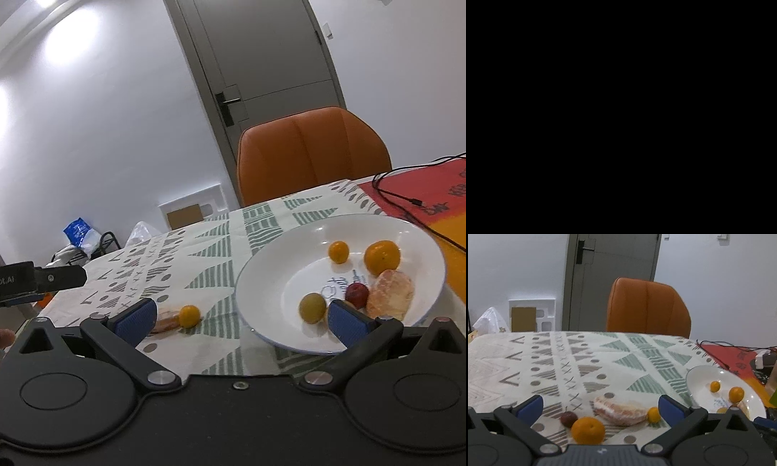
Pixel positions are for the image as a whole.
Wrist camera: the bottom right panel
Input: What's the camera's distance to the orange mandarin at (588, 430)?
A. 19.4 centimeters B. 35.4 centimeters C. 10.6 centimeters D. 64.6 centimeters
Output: A.
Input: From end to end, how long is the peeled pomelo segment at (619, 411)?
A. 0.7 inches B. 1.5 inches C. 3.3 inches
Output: C.
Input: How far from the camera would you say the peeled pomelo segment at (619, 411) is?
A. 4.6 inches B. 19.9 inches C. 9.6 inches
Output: C.
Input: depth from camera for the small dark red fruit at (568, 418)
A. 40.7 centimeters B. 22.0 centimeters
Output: B.
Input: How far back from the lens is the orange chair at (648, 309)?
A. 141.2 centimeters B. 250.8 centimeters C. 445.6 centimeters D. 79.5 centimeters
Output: D.
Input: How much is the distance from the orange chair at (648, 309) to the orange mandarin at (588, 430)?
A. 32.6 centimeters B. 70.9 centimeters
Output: B.
